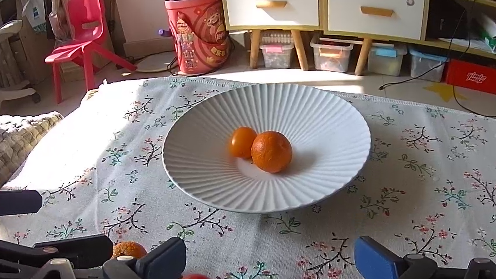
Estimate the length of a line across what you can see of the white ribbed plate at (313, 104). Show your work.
Actual size ≈ 19.9 cm
Edges: (162, 151), (371, 145)
Size in pixels = √((371 - 162)² + (151 - 145)²) = 209 px
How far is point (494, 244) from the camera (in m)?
0.23
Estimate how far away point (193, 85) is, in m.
0.45
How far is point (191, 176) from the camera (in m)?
0.27
